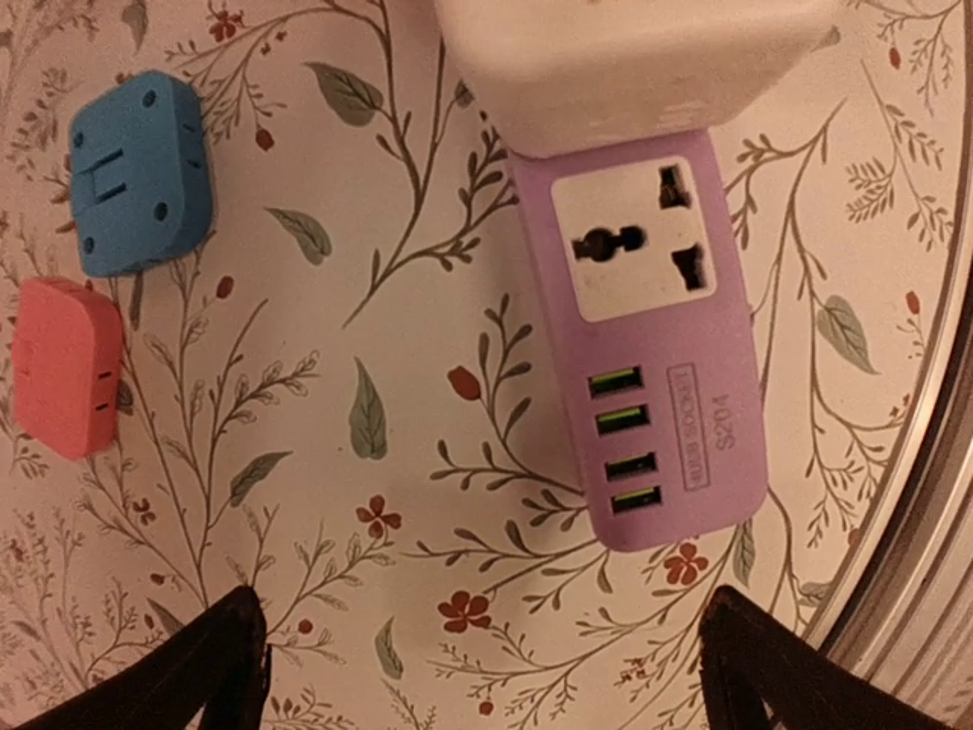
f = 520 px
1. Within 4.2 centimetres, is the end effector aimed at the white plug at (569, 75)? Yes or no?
No.
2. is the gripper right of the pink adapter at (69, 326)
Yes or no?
Yes.
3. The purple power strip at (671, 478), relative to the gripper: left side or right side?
Right.
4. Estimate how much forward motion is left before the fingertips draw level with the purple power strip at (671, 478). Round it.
Approx. 4 centimetres.
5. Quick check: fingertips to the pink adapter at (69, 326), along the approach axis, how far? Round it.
Approx. 7 centimetres.
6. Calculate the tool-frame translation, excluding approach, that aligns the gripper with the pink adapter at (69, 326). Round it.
Left: 15 centimetres, up: 4 centimetres.
